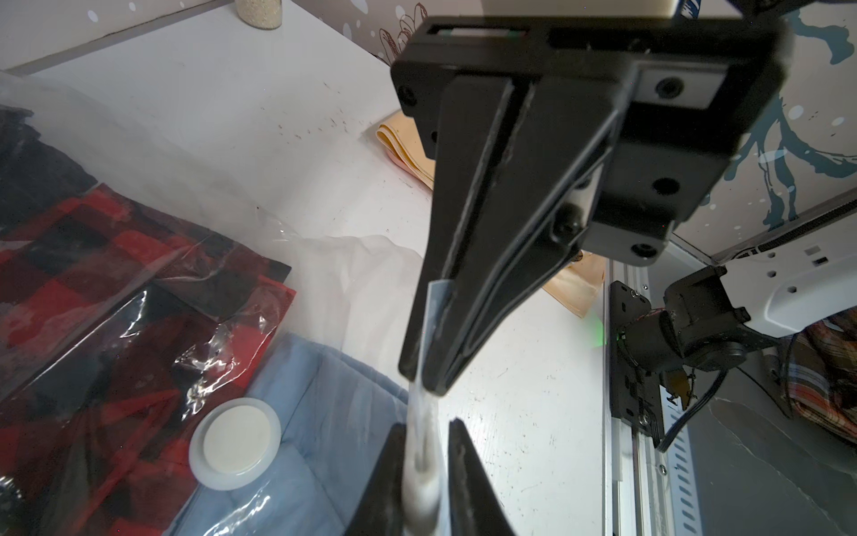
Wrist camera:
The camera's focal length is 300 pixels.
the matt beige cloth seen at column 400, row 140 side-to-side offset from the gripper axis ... 0.036 metres to the left
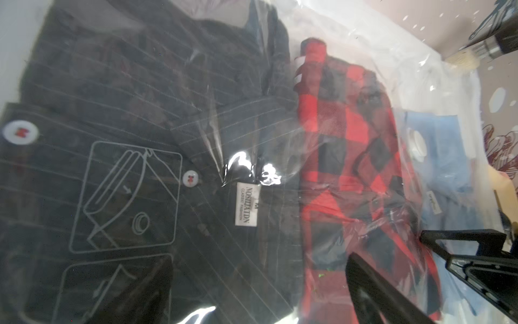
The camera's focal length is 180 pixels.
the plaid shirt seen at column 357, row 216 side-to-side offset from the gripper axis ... 0.103 metres to the right
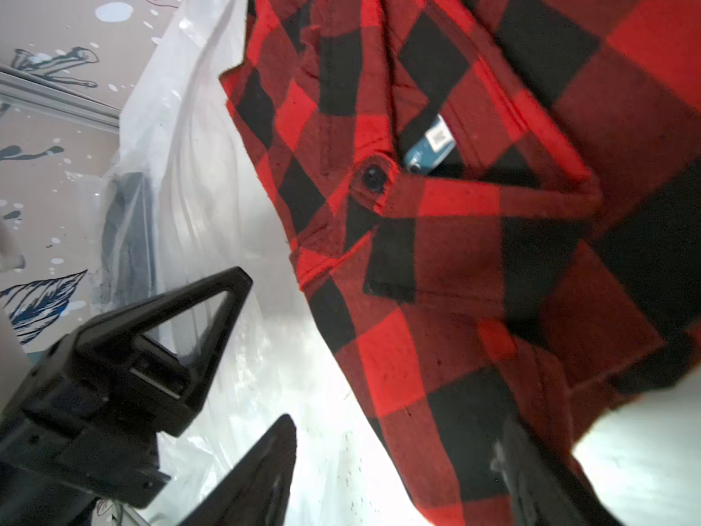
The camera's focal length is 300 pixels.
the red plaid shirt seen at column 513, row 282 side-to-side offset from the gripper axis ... 0.040 metres to the right
